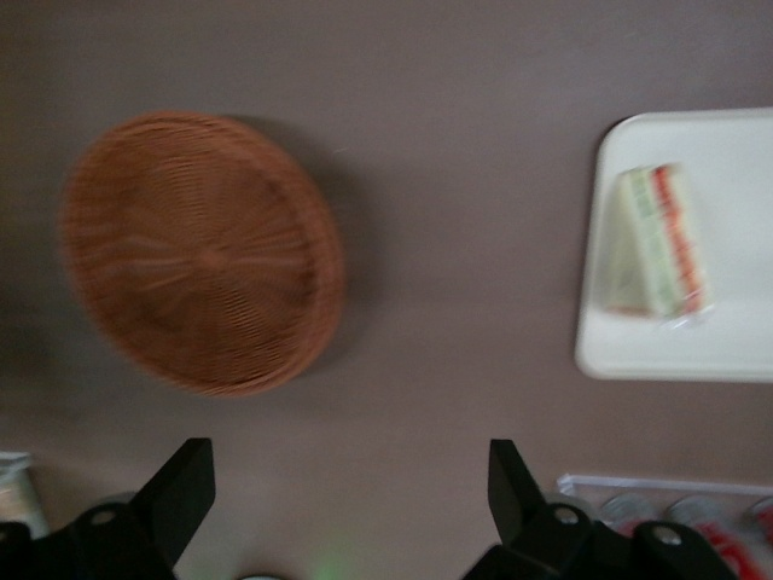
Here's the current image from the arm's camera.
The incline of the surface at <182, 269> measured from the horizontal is 0 deg.
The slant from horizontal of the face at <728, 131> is 1 deg.
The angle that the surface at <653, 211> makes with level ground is 35 deg.
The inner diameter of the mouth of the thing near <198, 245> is 11 inches.
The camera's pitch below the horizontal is 68 deg.
